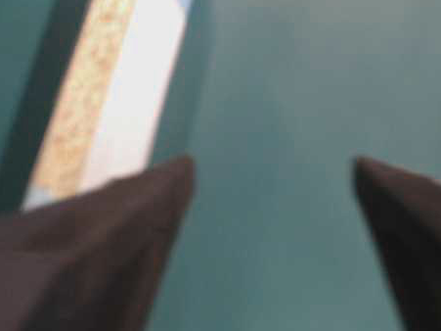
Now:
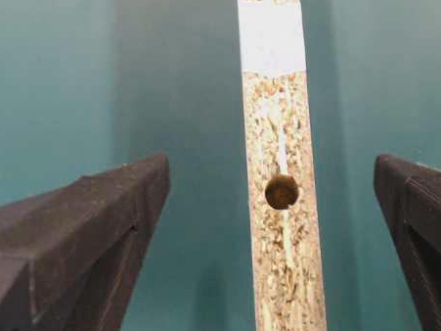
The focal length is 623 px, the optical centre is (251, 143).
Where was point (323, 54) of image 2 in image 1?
out of view
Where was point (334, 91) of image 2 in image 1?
out of view
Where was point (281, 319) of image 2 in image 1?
out of view
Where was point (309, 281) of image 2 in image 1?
out of view
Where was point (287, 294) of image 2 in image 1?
out of view
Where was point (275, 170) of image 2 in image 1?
out of view
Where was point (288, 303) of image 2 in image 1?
out of view
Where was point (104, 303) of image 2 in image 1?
on the gripper
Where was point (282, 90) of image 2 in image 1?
out of view
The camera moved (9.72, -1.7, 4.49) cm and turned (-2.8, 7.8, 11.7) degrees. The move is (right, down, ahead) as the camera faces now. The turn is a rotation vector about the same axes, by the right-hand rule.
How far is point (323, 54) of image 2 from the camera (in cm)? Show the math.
Same point in image 1: out of view, so can't triangulate
Estimated depth ≈ 19.5 cm
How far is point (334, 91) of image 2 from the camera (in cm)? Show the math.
Same point in image 1: out of view, so can't triangulate
Estimated depth ≈ 19.3 cm
